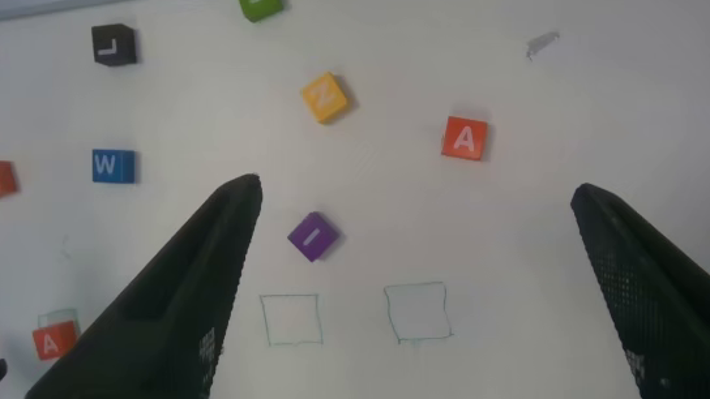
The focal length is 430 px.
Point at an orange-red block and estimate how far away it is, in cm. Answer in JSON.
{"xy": [54, 338], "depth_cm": 38.8}
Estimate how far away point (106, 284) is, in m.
0.393
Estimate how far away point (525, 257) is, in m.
0.338
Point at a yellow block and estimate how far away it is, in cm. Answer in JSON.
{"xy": [324, 97], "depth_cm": 33.4}
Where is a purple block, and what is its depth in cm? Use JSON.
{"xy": [312, 237], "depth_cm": 34.5}
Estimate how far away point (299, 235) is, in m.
0.346
